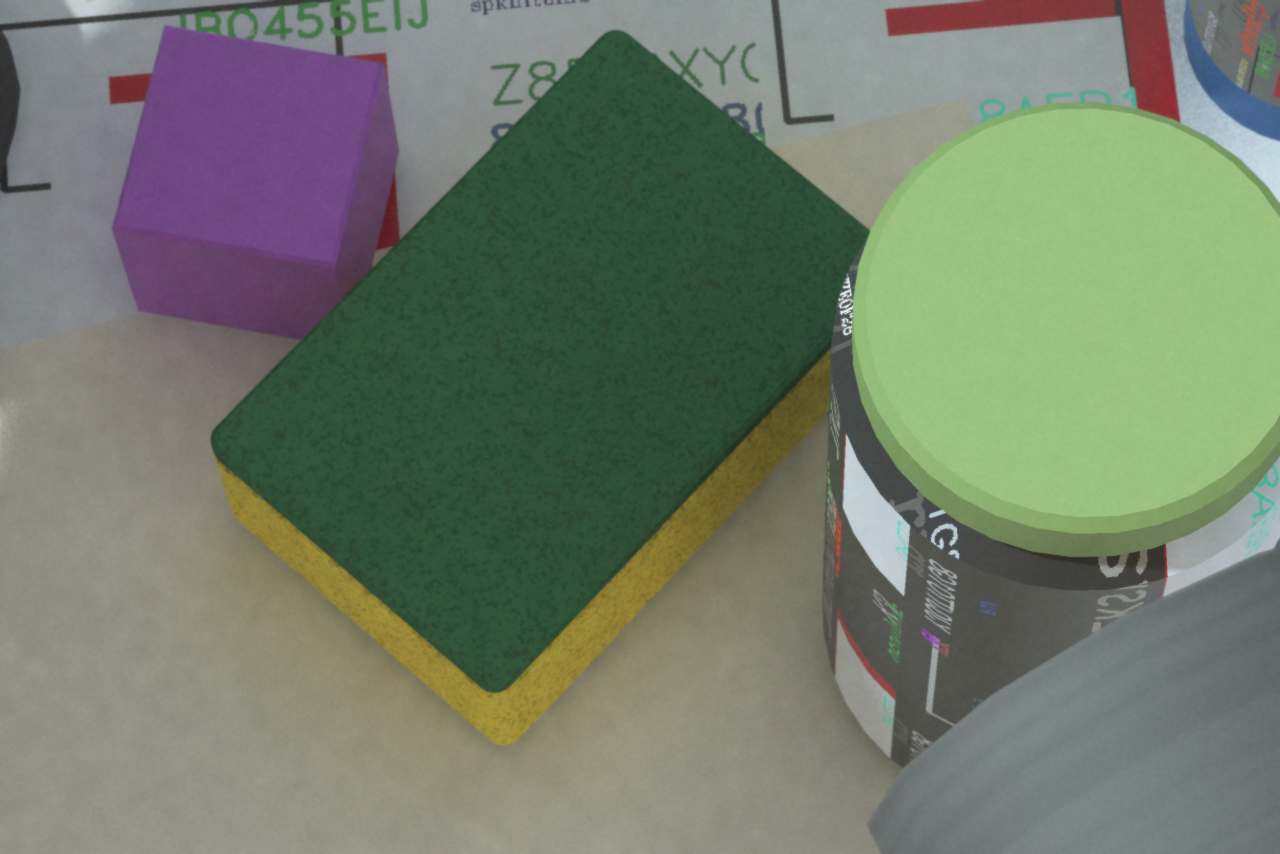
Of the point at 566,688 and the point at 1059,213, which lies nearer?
the point at 1059,213

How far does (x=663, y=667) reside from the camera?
89.3 cm

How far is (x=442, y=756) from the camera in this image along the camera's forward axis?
0.888 metres

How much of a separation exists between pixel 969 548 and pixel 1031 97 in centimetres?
19.5

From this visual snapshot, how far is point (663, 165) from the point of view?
88.6 cm

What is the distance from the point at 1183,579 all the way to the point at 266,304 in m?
0.215

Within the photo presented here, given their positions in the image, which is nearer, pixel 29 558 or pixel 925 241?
pixel 925 241

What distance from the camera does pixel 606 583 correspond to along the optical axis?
2.829ft

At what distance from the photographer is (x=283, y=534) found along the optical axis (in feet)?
2.892

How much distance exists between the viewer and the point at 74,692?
2.934ft

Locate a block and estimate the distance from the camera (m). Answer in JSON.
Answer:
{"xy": [254, 182], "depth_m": 0.884}

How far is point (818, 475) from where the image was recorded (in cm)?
90.6

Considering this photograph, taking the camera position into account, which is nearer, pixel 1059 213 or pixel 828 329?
pixel 1059 213

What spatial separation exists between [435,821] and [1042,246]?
0.629ft

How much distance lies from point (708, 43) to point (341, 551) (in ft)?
0.458

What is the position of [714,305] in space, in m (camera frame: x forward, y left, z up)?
(0.876, -0.013, 0.022)

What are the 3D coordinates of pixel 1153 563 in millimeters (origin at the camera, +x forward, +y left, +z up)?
(755, -80, -21)

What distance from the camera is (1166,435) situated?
0.743 metres
